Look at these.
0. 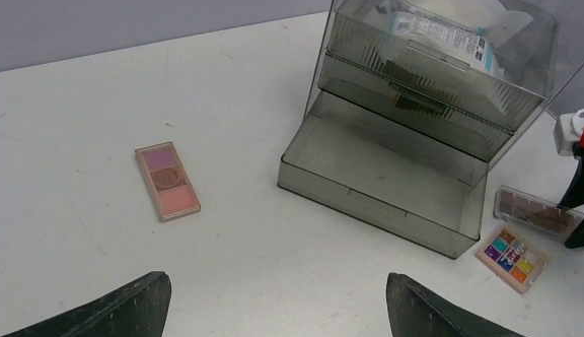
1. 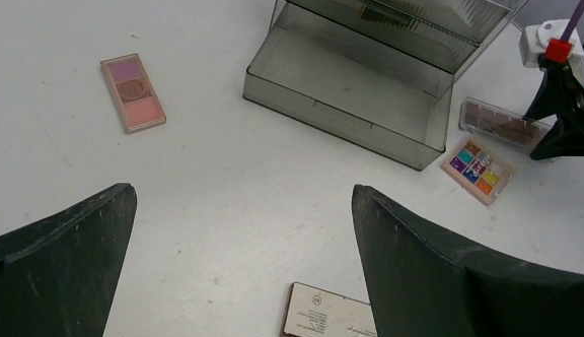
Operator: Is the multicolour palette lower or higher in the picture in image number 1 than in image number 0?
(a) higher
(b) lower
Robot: a
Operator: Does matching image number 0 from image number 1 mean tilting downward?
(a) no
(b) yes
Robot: a
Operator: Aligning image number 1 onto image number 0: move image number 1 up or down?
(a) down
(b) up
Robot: a
